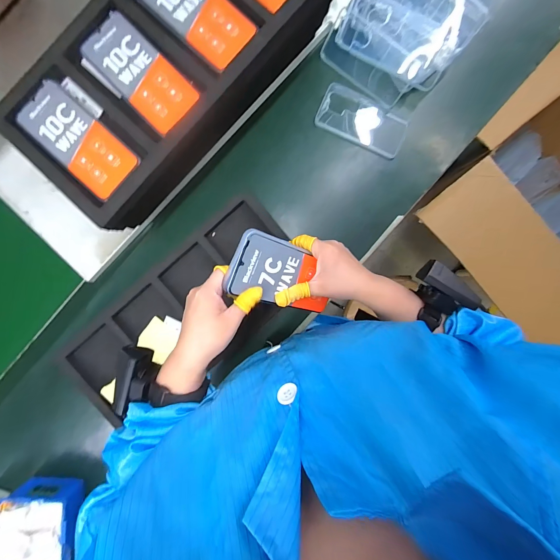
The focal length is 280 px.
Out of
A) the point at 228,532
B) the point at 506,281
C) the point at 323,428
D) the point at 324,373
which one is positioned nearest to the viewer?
the point at 228,532

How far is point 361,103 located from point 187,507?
2.087ft

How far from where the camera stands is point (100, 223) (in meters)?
0.38

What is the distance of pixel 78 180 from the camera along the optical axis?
0.38 metres

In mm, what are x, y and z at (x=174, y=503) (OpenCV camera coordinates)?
(-73, 156, 194)

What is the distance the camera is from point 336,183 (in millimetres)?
575

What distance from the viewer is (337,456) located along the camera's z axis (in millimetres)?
200

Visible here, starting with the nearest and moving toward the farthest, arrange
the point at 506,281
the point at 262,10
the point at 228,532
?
1. the point at 228,532
2. the point at 262,10
3. the point at 506,281

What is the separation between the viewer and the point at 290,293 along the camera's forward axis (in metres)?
0.35

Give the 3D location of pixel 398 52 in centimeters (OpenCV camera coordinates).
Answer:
(21.8, -41.6, 51.1)

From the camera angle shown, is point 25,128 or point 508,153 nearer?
point 25,128

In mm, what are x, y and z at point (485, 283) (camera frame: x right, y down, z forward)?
(716, 13, 974)

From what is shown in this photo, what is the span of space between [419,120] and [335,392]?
0.53 metres

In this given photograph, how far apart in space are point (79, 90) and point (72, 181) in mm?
133

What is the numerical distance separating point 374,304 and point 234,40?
0.39m

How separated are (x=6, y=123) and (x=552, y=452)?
0.65 metres

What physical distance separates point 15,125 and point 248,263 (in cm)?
38.9

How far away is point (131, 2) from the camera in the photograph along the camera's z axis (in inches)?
14.89

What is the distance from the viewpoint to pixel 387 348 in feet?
0.84

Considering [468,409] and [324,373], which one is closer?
[468,409]

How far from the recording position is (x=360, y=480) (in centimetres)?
18.2

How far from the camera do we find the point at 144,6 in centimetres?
37.8

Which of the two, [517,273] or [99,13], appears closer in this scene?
[99,13]
